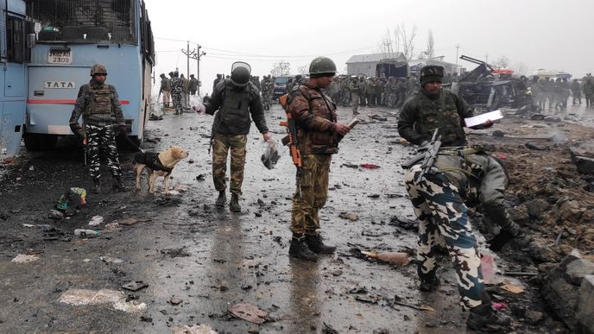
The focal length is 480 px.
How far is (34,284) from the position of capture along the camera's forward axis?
365 centimetres

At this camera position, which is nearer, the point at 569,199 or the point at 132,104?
the point at 569,199

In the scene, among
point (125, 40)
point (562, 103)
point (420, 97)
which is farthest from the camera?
point (562, 103)

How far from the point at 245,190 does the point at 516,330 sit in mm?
4667

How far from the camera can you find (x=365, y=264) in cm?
448

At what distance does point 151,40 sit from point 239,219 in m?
6.81

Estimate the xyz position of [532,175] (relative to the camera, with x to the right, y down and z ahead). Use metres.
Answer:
(3.83, 0.14, 7.79)

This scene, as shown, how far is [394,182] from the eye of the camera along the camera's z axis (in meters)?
8.22

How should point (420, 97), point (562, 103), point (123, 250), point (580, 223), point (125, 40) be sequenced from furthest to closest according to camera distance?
1. point (562, 103)
2. point (125, 40)
3. point (580, 223)
4. point (123, 250)
5. point (420, 97)

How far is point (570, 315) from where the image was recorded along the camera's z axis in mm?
3346

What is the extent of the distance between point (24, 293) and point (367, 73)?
74018mm

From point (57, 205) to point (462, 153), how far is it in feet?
15.5

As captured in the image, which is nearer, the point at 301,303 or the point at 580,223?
the point at 301,303

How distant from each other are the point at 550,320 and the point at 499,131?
12.0 m

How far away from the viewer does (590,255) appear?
14.3 ft

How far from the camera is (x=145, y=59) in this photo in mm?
9789

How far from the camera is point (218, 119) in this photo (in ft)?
19.5

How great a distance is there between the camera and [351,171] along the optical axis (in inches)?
360

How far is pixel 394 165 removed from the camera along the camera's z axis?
9.95 meters

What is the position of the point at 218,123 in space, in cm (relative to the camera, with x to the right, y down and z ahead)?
(-97, -54, 594)

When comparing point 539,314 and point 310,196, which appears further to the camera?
point 310,196

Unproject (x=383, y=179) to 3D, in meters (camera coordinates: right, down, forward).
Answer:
(1.52, 0.23, 8.40)

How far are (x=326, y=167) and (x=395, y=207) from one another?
2.41m
